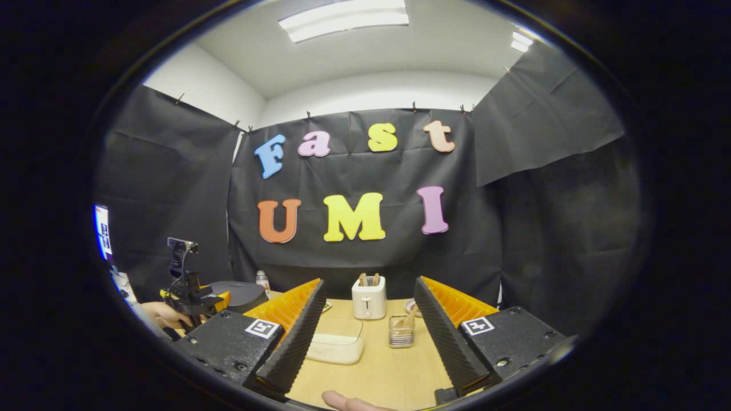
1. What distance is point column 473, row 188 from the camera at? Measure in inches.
37.7 inches
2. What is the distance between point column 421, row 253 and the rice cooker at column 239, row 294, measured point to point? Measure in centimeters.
88.7 centimeters
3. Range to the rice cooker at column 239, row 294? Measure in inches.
15.1 inches
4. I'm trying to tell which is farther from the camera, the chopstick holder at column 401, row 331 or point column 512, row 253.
point column 512, row 253
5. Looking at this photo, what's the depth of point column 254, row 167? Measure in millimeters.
1118 millimeters
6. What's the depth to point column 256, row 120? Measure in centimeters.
172.6 centimeters
